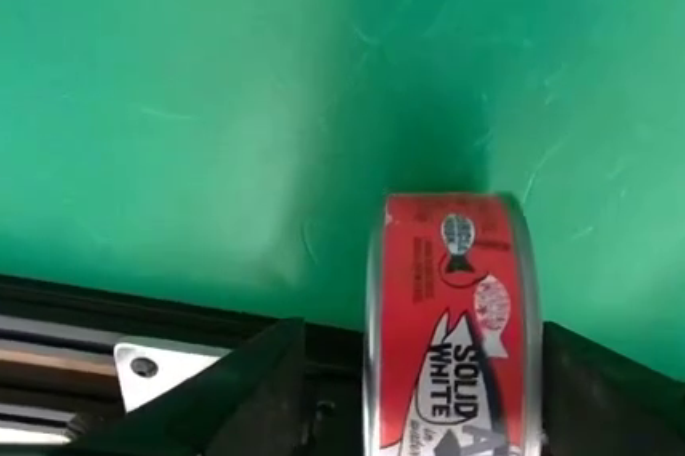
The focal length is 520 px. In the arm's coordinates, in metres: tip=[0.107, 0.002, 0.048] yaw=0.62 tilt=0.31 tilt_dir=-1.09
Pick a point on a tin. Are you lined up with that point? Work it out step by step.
Tin: at (453, 306)
Going straight down, the gripper lands at: (417, 210)
Offset right in the image ≈ 0.004 m
Offset up in the image ≈ 0.019 m (measured parallel to the ground, though from here the point appears below the landing spot)
Image right, in the arm's axes = (cos(yaw), sin(yaw)) = (cos(0.62), sin(0.62)) = (0.814, 0.581)
Image up, in the arm's axes = (-sin(yaw), cos(yaw)) = (-0.581, 0.814)
Move = offset right · image right + offset up · image up = 0.004 · (0.814, 0.581) + 0.019 · (-0.581, 0.814) = (-0.008, 0.018) m
Goal = tip + move = (0.107, 0.002) + (-0.008, 0.018) = (0.099, 0.020) m
Length of the move = √((-0.008)² + 0.018²) = 0.01970 m
Lined up (within 0.02 m)? 0.01970 < 0.02, so yes
